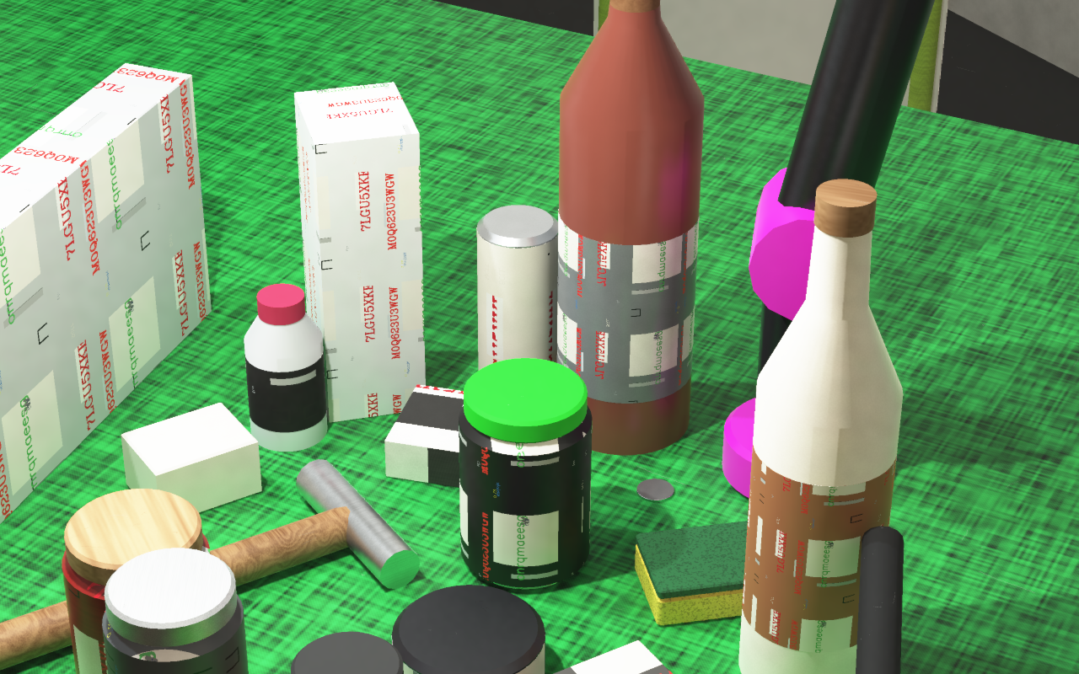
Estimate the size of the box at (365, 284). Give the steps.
Real size ≈ 21.9 cm
Opposite edges: (355, 86), (373, 417)
Apparent size = √((373 − 355)² + (417 − 86)²) = 331 px
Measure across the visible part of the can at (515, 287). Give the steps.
Real size ≈ 5.2 cm
Opposite edges: (477, 287), (557, 287)
Apparent size = 557 − 477 = 80 px
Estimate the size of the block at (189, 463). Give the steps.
Real size ≈ 8.9 cm
Opposite edges: (126, 484), (257, 442)
Apparent size = √((257 − 126)² + (484 − 442)²) = 138 px
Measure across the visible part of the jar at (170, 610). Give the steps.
Real size ≈ 6.8 cm
Opposite edges: (105, 610), (243, 610)
Apparent size = 243 − 105 = 138 px
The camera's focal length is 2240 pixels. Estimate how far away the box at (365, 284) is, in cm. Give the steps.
Distance = focal length × real size / apparent size = 2240 × 21.9 / 331 = 148.2 cm
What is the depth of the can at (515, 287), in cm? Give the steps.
Distance = focal length × real size / apparent size = 2240 × 5.2 / 80 = 145.6 cm
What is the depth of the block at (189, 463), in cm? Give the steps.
Distance = focal length × real size / apparent size = 2240 × 8.9 / 138 = 144.5 cm
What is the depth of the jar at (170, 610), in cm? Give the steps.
Distance = focal length × real size / apparent size = 2240 × 6.8 / 138 = 110.4 cm
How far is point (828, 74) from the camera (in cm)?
126.5
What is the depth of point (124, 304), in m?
1.47
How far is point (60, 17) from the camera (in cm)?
204.3
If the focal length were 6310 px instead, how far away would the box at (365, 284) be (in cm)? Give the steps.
Distance = focal length × real size / apparent size = 6310 × 21.9 / 331 = 417.5 cm
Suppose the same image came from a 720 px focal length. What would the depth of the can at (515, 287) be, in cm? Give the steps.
Distance = focal length × real size / apparent size = 720 × 5.2 / 80 = 46.8 cm
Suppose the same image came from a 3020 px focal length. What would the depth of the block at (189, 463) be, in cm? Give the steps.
Distance = focal length × real size / apparent size = 3020 × 8.9 / 138 = 194.8 cm
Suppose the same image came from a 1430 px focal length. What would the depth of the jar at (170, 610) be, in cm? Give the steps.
Distance = focal length × real size / apparent size = 1430 × 6.8 / 138 = 70.5 cm
